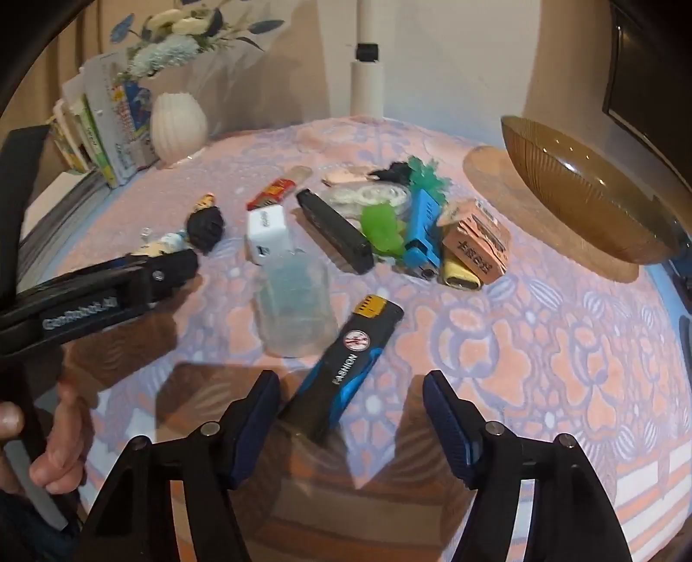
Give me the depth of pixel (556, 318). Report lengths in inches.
5.6 inches
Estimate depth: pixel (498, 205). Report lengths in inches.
8.4 inches
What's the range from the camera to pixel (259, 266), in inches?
6.8 inches
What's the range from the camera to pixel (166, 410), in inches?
4.6 inches
